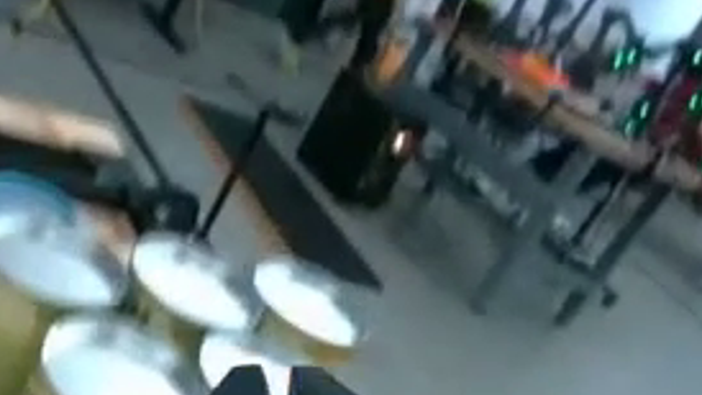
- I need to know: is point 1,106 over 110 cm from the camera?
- no
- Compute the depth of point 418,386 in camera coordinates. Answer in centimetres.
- 257.8 cm.
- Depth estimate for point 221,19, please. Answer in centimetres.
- 536.1 cm.
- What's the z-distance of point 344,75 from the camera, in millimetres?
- Point 344,75 sits about 3799 mm away.
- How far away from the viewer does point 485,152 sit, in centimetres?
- Roughly 346.1 cm.
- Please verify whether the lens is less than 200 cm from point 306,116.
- no
